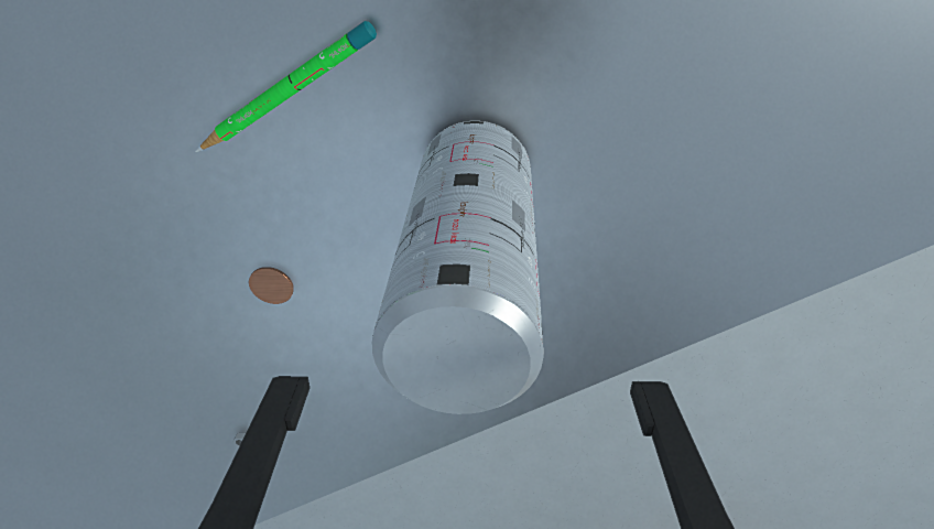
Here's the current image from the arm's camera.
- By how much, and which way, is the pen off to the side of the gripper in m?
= left 0.080
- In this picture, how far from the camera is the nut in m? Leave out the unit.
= 0.411
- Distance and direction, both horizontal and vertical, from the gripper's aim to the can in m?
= left 0.002 and up 0.009
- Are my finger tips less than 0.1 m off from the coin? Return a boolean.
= false
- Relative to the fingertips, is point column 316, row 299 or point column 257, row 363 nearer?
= point column 316, row 299
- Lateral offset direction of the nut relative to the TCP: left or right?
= left
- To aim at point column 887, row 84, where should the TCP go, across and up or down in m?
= right 0.179 and up 0.035
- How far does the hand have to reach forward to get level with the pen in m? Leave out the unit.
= 0.154
